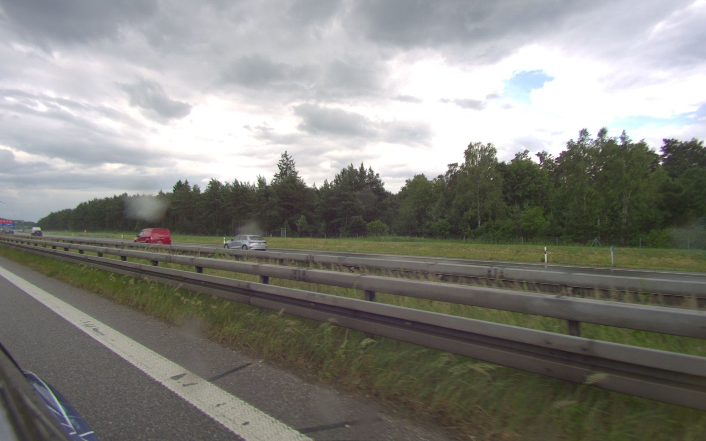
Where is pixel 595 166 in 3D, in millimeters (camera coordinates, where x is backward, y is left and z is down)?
(-42562, -28770, -5939)

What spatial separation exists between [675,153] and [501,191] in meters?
42.2

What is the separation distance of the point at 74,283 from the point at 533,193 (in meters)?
58.1

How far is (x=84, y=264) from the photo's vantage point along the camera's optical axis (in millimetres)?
10433

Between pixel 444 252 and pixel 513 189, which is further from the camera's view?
pixel 513 189

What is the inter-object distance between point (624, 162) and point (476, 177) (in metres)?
16.4

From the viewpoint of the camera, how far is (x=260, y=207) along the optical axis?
261 feet

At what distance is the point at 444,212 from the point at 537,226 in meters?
15.5

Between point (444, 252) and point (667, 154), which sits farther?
point (667, 154)

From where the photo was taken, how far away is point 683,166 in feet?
206

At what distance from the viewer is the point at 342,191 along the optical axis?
64558 millimetres

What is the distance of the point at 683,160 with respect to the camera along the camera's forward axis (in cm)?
6428

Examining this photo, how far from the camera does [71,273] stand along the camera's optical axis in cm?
1043

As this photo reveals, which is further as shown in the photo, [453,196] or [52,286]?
[453,196]

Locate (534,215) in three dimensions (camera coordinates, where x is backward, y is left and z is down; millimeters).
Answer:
(-41704, -21280, -425)

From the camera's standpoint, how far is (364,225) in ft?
207

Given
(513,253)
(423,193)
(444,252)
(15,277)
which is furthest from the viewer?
(423,193)

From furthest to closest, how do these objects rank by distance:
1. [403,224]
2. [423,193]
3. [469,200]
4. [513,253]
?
[423,193] → [403,224] → [469,200] → [513,253]

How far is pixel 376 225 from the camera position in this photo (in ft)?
192

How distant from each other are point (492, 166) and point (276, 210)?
145 feet

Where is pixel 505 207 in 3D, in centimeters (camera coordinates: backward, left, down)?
(-4982, -2150, -157)

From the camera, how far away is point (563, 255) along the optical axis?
30.7 meters

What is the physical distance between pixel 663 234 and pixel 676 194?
33.9 feet
